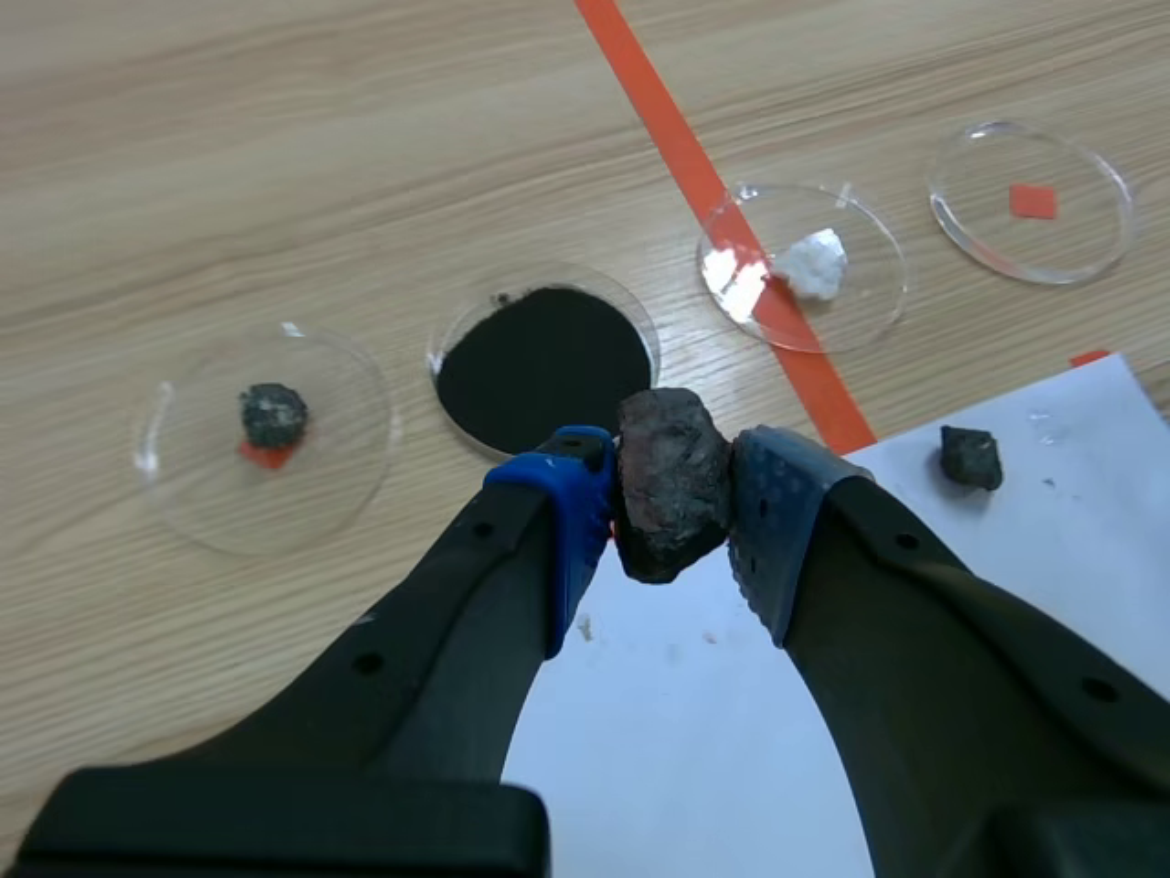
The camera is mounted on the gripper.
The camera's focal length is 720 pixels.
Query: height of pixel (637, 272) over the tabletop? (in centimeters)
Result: 0.0 cm
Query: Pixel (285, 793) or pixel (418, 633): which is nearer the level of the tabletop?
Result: pixel (418, 633)
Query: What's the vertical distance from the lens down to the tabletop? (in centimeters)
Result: 24.9 cm
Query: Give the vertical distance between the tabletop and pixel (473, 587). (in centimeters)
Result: 15.9 cm
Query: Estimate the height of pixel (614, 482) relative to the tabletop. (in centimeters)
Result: 11.7 cm
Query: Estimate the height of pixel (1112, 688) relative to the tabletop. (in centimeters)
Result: 17.6 cm
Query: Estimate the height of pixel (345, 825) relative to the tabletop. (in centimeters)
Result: 19.4 cm
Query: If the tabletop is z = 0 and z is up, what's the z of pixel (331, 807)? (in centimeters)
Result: 19.3 cm
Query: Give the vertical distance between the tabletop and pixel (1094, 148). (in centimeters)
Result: 0.0 cm
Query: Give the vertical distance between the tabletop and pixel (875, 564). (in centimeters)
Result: 15.5 cm
